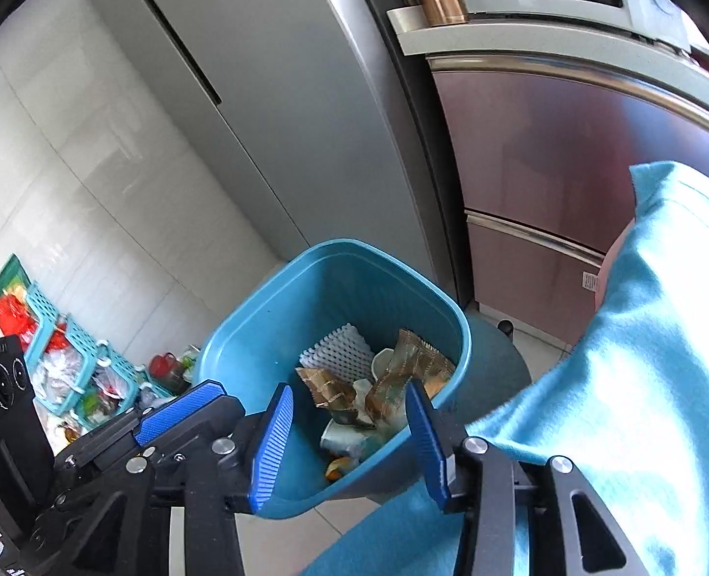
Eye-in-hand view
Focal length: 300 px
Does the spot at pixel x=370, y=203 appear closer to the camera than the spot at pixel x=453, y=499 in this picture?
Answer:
no
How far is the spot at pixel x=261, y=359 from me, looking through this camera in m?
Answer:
0.293
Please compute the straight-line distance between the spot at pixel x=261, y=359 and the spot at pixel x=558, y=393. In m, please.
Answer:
0.270
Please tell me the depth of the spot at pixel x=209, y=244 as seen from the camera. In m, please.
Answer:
1.186
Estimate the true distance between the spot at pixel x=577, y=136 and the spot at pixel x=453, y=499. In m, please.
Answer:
0.456
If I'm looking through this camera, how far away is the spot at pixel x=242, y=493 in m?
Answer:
0.059
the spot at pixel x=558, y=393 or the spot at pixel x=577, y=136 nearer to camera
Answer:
spot at pixel x=558, y=393
